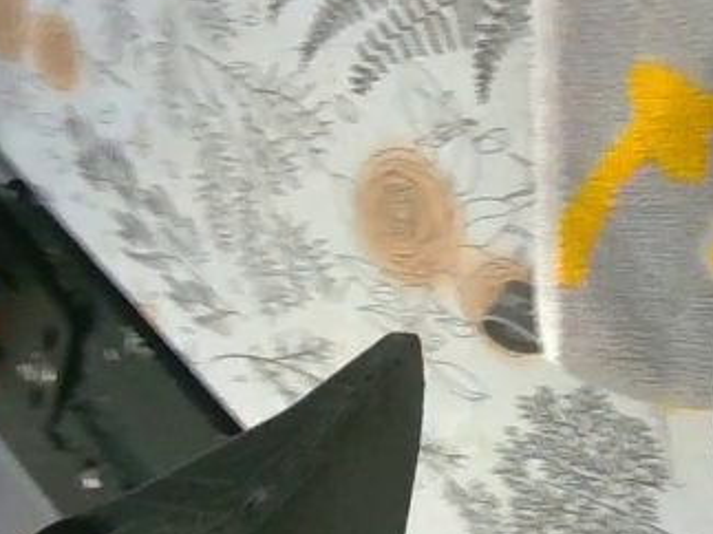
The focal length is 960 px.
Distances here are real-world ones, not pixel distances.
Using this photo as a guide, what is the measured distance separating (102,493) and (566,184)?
0.897ft

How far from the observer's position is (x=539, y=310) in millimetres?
240

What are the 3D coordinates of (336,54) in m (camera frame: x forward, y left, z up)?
(0.279, 0.005, 0.061)

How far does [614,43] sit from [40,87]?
10.26 inches

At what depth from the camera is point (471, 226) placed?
25.7 centimetres

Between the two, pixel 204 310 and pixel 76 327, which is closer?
pixel 204 310

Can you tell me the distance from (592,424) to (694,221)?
0.07 metres

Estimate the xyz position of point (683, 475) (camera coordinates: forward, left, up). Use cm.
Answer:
(22.7, -8.0, -5.2)

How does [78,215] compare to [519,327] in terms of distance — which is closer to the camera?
[519,327]

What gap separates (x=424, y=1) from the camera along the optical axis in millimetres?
252

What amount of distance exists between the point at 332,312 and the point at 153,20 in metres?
0.12

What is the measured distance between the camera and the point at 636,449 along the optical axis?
0.23 m

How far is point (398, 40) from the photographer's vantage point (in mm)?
261

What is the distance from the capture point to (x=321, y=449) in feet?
0.32

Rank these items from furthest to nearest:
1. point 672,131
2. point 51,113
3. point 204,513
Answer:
point 51,113 > point 672,131 > point 204,513

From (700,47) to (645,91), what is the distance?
0.02 m

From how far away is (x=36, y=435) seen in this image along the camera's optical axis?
17.77 inches

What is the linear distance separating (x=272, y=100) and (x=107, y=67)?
0.09 m

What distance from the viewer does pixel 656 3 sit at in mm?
193

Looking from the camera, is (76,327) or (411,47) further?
(76,327)

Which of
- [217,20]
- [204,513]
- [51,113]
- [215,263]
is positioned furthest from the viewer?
[51,113]

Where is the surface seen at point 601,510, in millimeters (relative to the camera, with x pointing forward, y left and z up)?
(248, -65, -65)

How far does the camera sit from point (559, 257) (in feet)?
0.74
